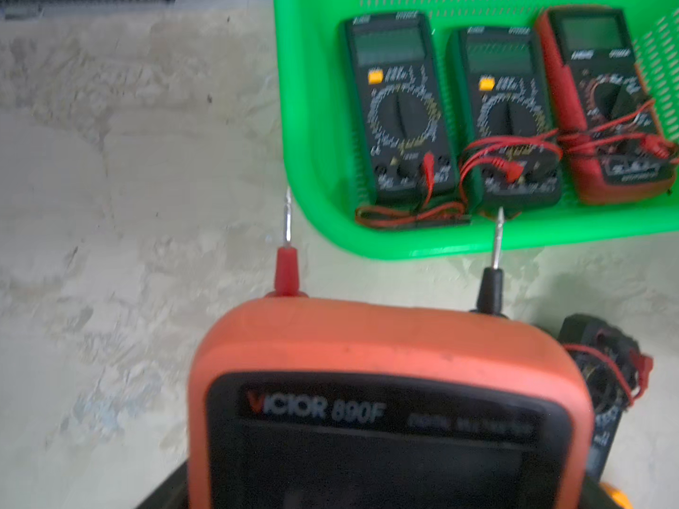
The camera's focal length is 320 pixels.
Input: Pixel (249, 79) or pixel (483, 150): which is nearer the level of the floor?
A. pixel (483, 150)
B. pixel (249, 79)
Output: B
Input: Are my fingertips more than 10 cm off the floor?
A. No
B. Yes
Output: B
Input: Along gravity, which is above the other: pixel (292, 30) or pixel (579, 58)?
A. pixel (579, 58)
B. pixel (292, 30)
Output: B
